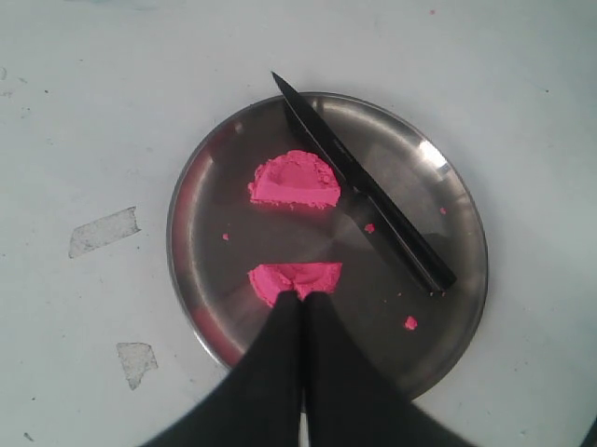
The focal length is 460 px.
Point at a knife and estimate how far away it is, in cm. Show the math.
Location: (422, 260)
Endpoints: (284, 98), (447, 289)
Apparent size = sqrt((447 - 284)^2 + (289 - 98)^2) = 251 px
Real size ≈ 20.9 cm
Depth = focal length * real size / apparent size = 460 * 20.9 / 251 = 38.3 cm
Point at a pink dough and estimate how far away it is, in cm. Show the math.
Location: (297, 177)
Endpoints: (255, 174), (335, 181)
Apparent size = sqrt((335 - 255)^2 + (181 - 174)^2) = 80 px
Real size ≈ 6.6 cm
Depth = focal length * real size / apparent size = 460 * 6.6 / 80 = 38.0 cm
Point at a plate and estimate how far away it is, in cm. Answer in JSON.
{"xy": [222, 235], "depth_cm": 35.5}
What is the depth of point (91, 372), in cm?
30.3
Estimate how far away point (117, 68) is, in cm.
38.8
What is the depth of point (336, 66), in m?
0.442
